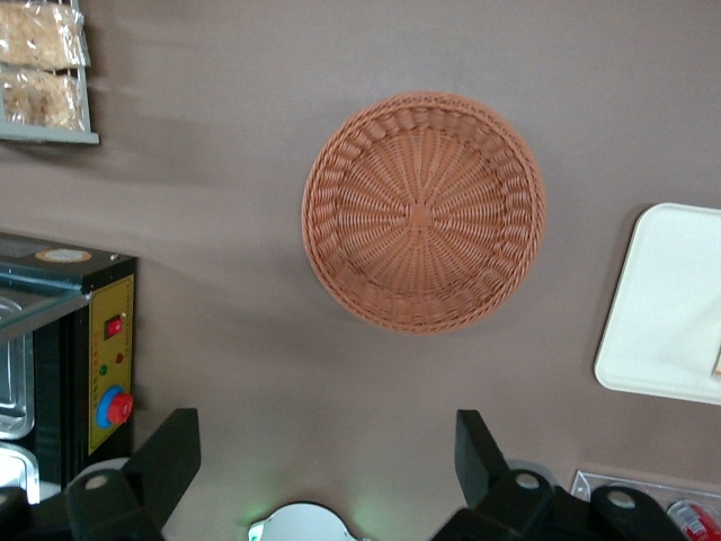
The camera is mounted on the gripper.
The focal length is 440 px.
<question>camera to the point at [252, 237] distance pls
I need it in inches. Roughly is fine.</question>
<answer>approx. 24 in</answer>
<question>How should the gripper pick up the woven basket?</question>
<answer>Grip it gently by the rim</answer>
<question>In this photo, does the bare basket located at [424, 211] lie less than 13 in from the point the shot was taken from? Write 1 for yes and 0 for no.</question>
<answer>0</answer>
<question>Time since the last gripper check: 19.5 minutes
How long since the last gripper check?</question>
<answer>19.5 minutes</answer>
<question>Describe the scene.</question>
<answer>A round woven basket sits on a plain grey-brown surface, with a white tray to its right. On the left are a black machine with a yellow control panel and a rack holding clear-wrapped packages. Black gripper parts show along the bottom edge.</answer>
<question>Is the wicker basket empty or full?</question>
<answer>Empty</answer>
